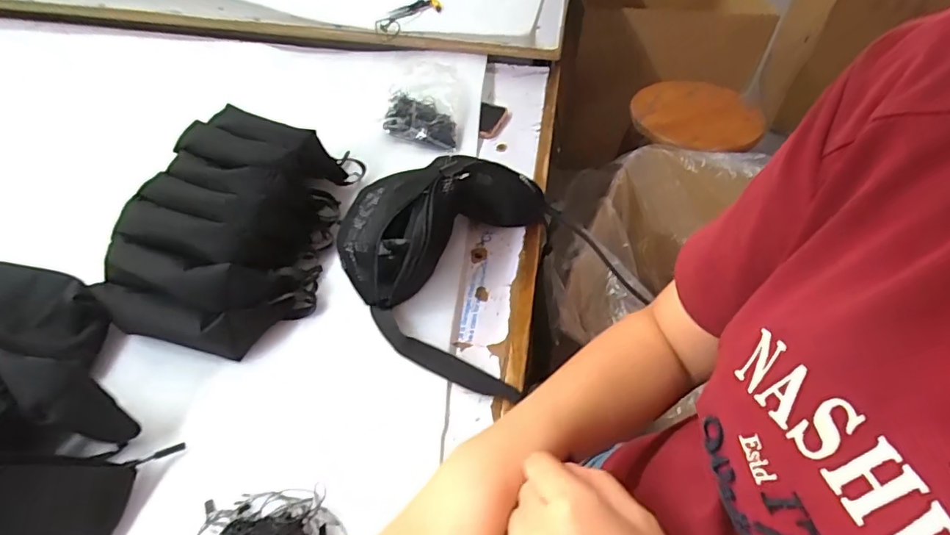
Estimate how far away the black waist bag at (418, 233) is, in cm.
51.9
